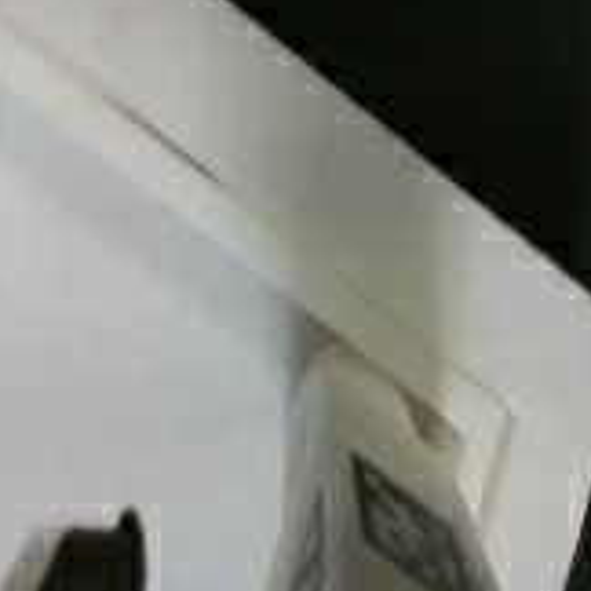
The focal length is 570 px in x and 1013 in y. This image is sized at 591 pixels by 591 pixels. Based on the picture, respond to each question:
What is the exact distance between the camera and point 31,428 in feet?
0.499

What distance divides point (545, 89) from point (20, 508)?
0.487 feet

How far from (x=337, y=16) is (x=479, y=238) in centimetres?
4.9

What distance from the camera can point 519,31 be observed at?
14.5 centimetres

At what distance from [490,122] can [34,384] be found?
0.122m

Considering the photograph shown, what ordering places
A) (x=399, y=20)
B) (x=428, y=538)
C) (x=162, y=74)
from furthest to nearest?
(x=399, y=20), (x=162, y=74), (x=428, y=538)

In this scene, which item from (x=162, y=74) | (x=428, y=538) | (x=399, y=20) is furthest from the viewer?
(x=399, y=20)

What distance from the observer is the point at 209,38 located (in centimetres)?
11.9

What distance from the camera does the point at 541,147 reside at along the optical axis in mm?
147

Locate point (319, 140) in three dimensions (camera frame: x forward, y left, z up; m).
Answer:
(0.121, -0.005, 0.018)

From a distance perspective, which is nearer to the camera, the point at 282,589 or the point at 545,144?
the point at 282,589

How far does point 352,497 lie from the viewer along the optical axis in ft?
0.289

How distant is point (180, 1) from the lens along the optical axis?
11.8 cm

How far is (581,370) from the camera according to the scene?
0.127 metres

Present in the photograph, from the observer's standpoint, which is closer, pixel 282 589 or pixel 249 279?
pixel 282 589

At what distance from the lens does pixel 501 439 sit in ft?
0.419

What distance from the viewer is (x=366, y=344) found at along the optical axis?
126mm

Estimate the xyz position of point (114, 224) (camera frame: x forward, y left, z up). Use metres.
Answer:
(0.147, 0.045, 0.010)

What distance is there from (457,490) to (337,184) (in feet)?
0.143

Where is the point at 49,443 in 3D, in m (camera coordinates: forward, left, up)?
(0.152, 0.062, -0.021)

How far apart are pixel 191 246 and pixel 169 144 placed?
0.094 ft

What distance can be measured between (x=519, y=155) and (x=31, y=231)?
0.407 ft
